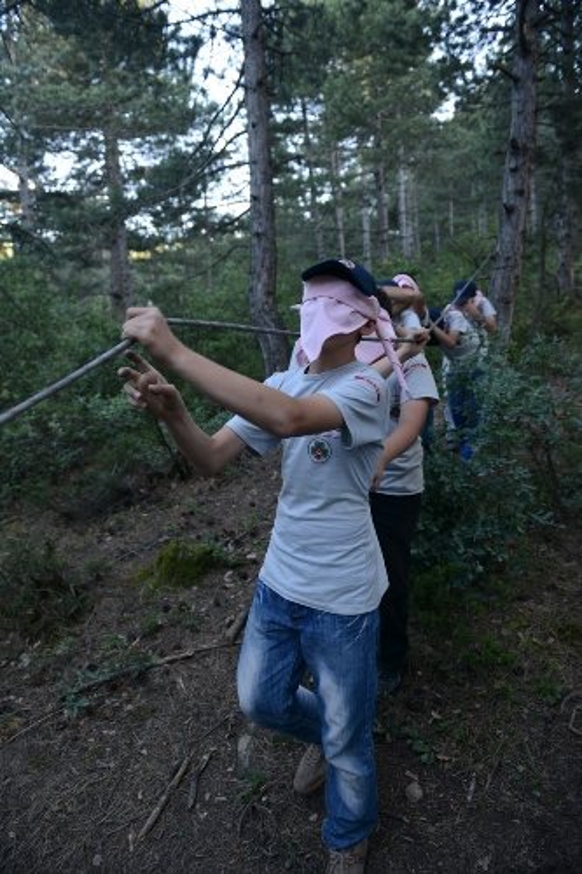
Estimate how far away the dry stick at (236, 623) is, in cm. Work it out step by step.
Edge pixels: (248, 606), (227, 643)
Real size ≈ 29.0 cm
Size in the image = √((248 - 227)² + (643 - 606)²) = 43 px
Focal length ≈ 620 px
Depth = focal length × real size / size in the image = 620 × 29.0 / 43 = 418.1 cm
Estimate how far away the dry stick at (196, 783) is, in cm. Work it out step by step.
Edge pixels: (210, 749), (188, 810)
Real size ≈ 34.5 cm
Size in the image = √((210 - 188)² + (810 - 749)²) = 65 px
Depth = focal length × real size / size in the image = 620 × 34.5 / 65 = 329.1 cm
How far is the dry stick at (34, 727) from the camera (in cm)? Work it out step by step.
Edge pixels: (0, 745), (60, 708)
Real size ≈ 43.1 cm
Size in the image = √((60 - 0)² + (745 - 708)²) = 70 px
Depth = focal length × real size / size in the image = 620 × 43.1 / 70 = 381.7 cm
